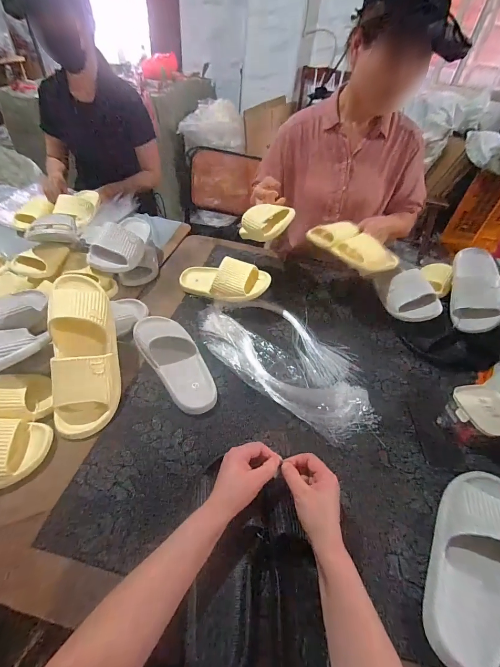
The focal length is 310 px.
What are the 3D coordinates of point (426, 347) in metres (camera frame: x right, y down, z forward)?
(0.450, 0.037, 0.784)

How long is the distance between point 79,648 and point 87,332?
428 millimetres

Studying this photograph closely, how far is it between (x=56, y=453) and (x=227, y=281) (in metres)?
0.492

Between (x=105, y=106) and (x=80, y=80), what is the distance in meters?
0.093

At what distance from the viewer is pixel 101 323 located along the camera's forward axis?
57.4cm

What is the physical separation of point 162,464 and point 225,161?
2.261 meters

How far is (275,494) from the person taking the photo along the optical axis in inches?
18.09

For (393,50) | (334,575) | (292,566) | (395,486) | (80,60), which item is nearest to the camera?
(334,575)

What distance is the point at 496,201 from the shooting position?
219.9 centimetres

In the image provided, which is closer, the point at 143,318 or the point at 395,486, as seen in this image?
the point at 395,486

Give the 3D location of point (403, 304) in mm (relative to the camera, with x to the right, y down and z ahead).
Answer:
(386, -73, 775)

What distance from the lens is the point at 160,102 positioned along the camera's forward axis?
6.450 ft

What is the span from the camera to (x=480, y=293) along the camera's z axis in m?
0.753

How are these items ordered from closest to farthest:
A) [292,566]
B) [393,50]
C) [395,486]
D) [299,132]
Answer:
[292,566] < [395,486] < [393,50] < [299,132]

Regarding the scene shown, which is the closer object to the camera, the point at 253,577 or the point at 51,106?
the point at 253,577

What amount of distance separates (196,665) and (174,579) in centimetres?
9.4

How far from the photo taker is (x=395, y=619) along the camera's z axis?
0.419 m

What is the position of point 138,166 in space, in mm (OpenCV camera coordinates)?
(-451, -676, 1245)

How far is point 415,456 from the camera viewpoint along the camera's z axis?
0.588 metres

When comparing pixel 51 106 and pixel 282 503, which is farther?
pixel 51 106

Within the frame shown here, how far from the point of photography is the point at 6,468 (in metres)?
0.479

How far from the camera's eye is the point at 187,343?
666mm

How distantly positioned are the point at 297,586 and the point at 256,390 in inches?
12.77
